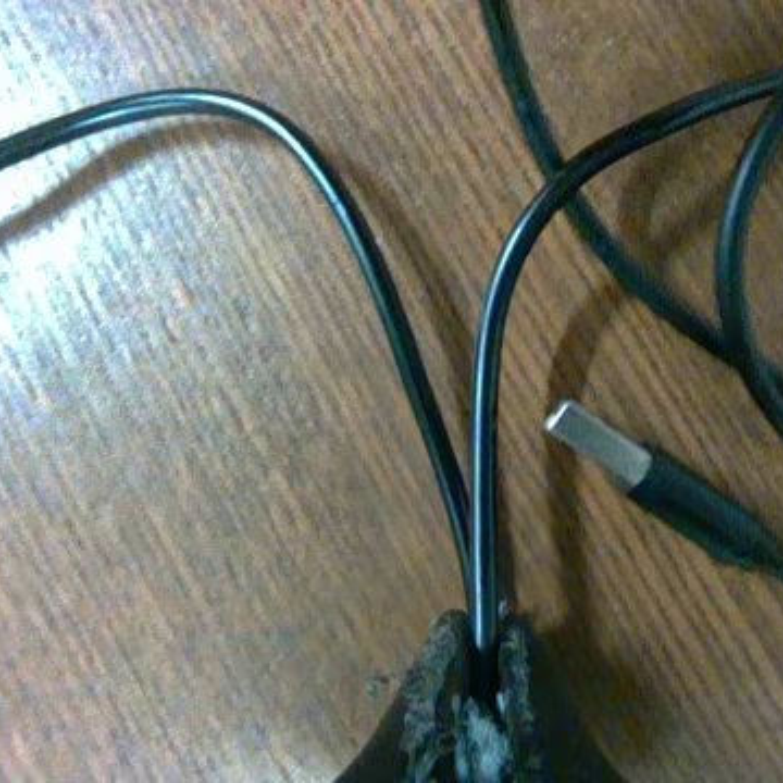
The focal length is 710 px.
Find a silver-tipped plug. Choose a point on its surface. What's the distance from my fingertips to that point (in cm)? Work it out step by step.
Where the fingertips would meet: at (490, 649), depth ≈ 9.5 cm
Silver-tipped plug: at (577, 427), depth ≈ 9.5 cm
Forward = object depth − fingertip depth = 9.5 − 9.5 = 0.0 cm
Right of the fingertips ≈ 1.2 cm
Down from the fingertips ≈ -3.0 cm
Straight-line distance = √(forward² + right² + down²) = √(0.0² + 1.2² + (-3.0)²) = 3.2 cm
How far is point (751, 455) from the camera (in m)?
0.10
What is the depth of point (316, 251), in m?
0.10
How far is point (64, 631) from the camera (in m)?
0.10
